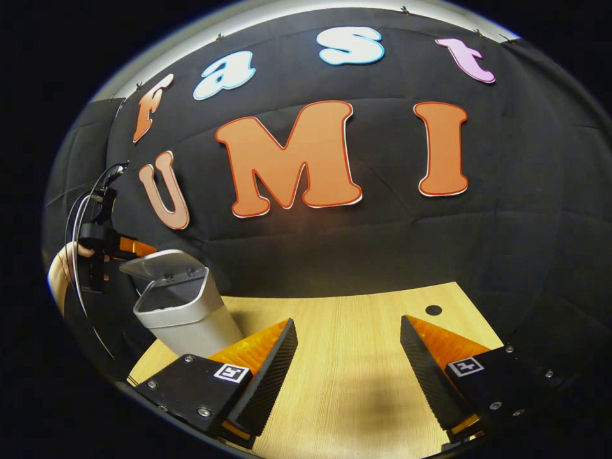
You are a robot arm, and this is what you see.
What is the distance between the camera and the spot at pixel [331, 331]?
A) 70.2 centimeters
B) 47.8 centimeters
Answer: B
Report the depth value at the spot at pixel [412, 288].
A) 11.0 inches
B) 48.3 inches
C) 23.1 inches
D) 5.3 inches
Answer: C
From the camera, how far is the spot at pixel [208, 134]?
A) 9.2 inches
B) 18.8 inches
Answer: B
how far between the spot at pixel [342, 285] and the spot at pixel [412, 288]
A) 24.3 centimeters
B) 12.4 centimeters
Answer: A
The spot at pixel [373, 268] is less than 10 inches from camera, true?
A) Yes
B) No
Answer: B
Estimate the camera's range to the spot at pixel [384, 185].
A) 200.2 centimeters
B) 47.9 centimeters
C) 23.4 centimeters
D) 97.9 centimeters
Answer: B
